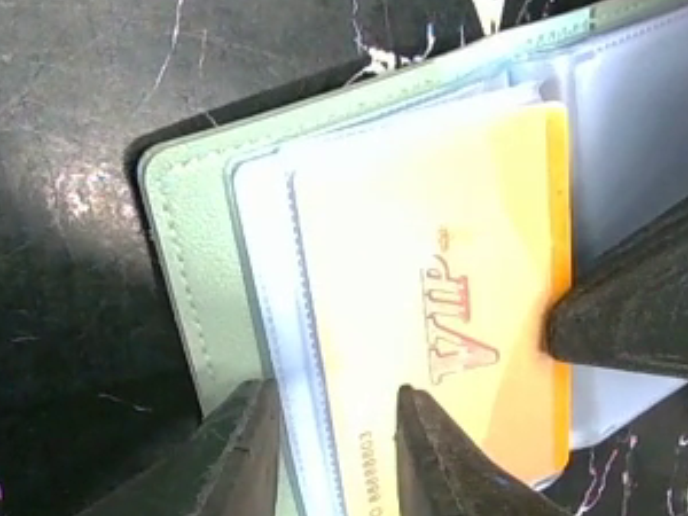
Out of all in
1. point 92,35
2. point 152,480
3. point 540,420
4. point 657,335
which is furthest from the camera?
point 540,420

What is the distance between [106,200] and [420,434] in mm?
62

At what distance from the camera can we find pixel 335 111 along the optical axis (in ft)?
0.522

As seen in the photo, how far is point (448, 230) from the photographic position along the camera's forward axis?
0.170 meters

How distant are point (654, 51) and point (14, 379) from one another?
147 millimetres

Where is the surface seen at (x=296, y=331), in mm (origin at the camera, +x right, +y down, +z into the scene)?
(-8, 13, 162)

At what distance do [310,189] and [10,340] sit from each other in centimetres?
5.5

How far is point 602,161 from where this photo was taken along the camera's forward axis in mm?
193

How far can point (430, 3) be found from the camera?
168 millimetres

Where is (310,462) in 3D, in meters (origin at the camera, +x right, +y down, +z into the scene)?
(-0.006, 0.039, 0.170)

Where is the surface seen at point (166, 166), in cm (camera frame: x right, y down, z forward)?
(-2.8, -1.5, 14.4)

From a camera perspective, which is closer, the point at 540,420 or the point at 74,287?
the point at 74,287

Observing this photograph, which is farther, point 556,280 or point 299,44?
point 556,280

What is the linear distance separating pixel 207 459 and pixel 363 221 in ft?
0.222

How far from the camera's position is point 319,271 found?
16.0cm

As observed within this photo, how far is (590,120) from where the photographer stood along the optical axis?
0.189 m

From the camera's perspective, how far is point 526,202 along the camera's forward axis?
0.178 metres

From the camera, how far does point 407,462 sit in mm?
130

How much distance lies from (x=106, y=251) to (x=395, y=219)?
0.052 meters

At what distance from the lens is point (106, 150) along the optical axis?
14.0 centimetres

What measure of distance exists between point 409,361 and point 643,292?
47 mm

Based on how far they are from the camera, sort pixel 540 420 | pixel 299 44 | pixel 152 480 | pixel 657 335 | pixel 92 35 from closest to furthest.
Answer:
pixel 152 480, pixel 92 35, pixel 299 44, pixel 657 335, pixel 540 420
